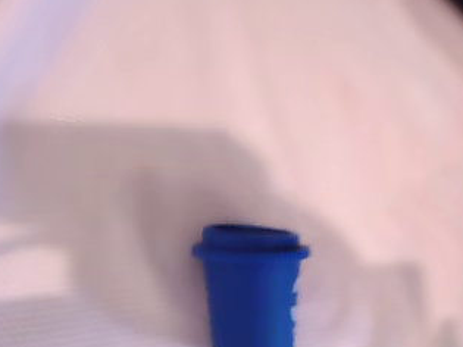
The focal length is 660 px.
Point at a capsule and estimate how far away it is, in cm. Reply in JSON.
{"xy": [252, 297], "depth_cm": 20.1}
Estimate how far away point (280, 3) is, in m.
0.249
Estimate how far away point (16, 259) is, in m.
0.191
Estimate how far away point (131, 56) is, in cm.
21.7
